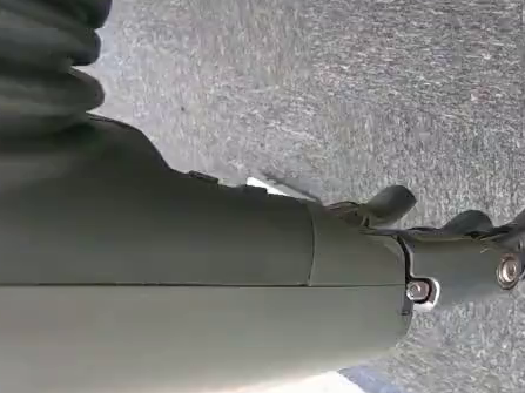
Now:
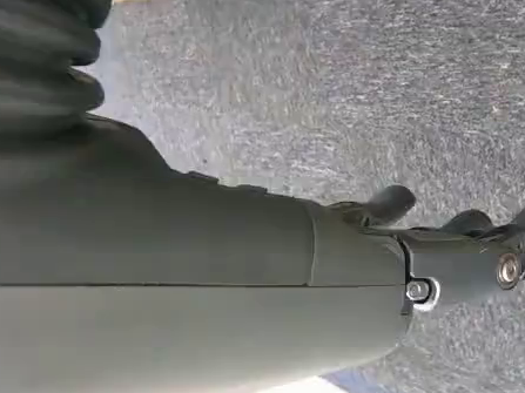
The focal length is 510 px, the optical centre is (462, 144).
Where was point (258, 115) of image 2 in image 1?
[240, 70]
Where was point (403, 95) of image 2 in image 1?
[386, 71]
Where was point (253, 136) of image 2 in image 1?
[233, 90]
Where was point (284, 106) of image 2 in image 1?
[267, 65]
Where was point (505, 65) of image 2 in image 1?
[488, 56]
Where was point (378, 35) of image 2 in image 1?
[367, 9]
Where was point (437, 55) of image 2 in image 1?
[423, 37]
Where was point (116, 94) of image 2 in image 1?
hidden
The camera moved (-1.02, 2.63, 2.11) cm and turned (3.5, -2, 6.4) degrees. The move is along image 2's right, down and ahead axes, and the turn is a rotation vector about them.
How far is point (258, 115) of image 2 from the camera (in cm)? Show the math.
Same point in image 1: (240, 70)
Lens distortion: small
Without the rotation = (240, 70) rotated by (-3.5, 2, -6.4) degrees = (257, 126)
Shift in y = 126 - 115 = 11 px
Pixels from centre = 126 - 144 = -18 px
Depth = (focal length · move down - pixels from centre · move ahead) / shift = (510 · 2.63 - (-18) · 2.11) / 11 = (1341.3 - (-37.98)) / 11 = 1379.28 / 11 = 125.4 cm
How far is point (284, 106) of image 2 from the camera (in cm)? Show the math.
Same point in image 1: (267, 65)
Lens distortion: small
Without the rotation = (267, 65) rotated by (-3.5, 2, -6.4) degrees = (283, 118)
Shift in y = 118 - 106 = 12 px
Pixels from centre = 118 - 144 = -26 px
Depth = (focal length · move down - pixels from centre · move ahead) / shift = (510 · 2.63 - (-26) · 2.11) / 12 = (1341.3 - (-54.86)) / 12 = 1396.16 / 12 = 116.3 cm
